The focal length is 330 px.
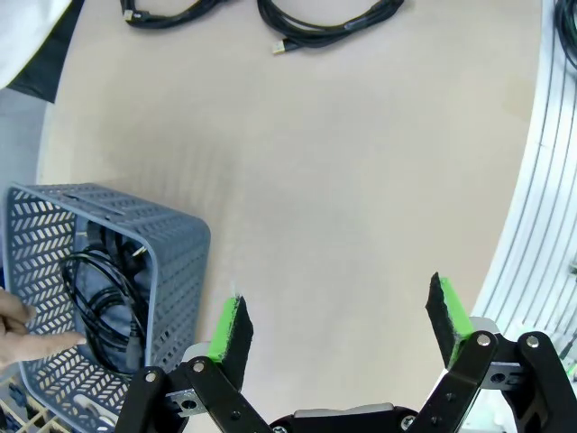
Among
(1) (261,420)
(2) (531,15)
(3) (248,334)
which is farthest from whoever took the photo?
(2) (531,15)

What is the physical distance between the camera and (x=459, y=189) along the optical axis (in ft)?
0.99

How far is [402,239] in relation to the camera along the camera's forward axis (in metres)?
0.32

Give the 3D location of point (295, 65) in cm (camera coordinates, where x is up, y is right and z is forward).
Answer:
(15.8, 0.6, 30.7)

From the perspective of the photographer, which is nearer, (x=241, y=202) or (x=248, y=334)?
(x=248, y=334)

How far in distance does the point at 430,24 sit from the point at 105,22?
0.40 metres

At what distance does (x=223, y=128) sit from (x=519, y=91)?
1.069 ft

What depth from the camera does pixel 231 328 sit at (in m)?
0.12

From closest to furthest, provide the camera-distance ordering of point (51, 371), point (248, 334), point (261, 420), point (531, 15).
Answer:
point (261, 420) → point (248, 334) → point (531, 15) → point (51, 371)

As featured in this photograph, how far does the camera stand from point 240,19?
0.31 metres

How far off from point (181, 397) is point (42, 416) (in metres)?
2.98

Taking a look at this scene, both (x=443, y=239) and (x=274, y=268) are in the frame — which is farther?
(x=274, y=268)

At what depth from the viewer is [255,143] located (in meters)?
0.33

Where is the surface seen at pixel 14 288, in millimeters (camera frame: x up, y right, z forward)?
(-80, -332, 288)

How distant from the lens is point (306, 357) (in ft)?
1.18

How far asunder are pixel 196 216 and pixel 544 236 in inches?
20.46

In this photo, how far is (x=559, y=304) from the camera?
0.42 meters

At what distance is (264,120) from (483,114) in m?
0.23

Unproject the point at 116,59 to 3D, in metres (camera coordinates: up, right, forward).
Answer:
(0.205, -0.218, 0.337)

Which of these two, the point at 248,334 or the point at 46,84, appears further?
the point at 46,84

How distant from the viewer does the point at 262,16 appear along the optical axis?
11.64 inches

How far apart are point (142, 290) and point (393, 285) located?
0.30 meters

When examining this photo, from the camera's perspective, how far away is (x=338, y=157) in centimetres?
31.7
